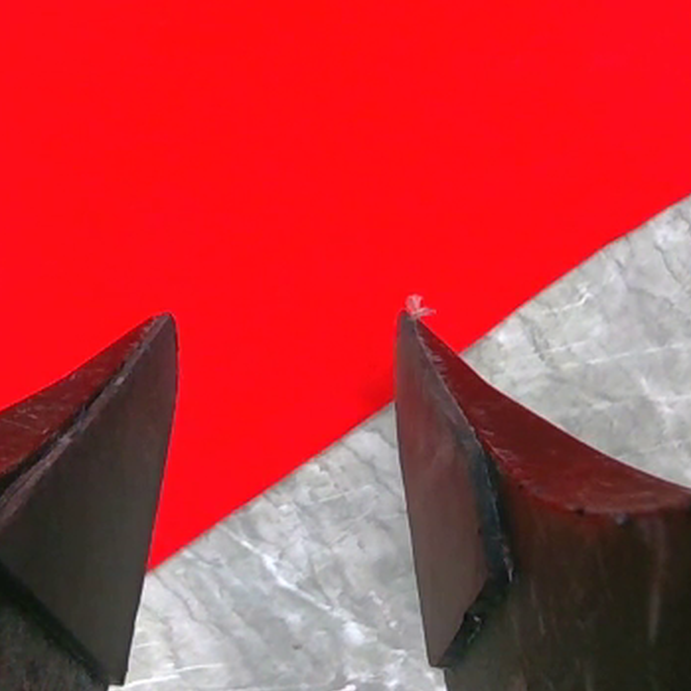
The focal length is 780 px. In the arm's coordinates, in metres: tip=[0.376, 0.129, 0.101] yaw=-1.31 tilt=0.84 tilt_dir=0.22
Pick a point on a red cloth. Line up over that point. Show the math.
Red cloth: at (54, 58)
Spot straight below the gripper: (282, 291)
Gap right in the image ≈ -0.068 m
Gap up in the image ≈ 0.070 m
Image right, in the arm's axes = (cos(yaw), sin(yaw)) = (cos(-1.31), sin(-1.31)) = (0.258, -0.966)
Image up, in the arm's axes = (-sin(yaw), cos(yaw)) = (0.966, 0.258)
Move = gap right * image right + gap up * image up = -0.068 * (0.258, -0.966) + 0.070 * (0.966, 0.258) = (0.050, 0.084) m
Target = tip + move = (0.376, 0.129) + (0.050, 0.084) = (0.426, 0.213) m
Length of the move = sqrt(0.050^2 + 0.084^2) = 0.098 m
Lined up to begin with (within 0.02 m)? 0.098 >= 0.02, so no
